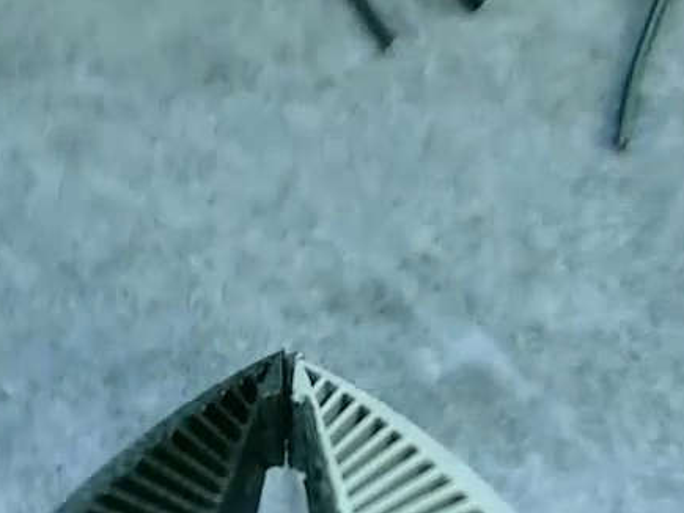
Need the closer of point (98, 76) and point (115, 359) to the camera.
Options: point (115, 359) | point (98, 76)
point (115, 359)
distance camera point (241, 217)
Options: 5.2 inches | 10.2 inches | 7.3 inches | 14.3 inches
7.3 inches
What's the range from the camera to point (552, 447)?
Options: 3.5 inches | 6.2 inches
6.2 inches
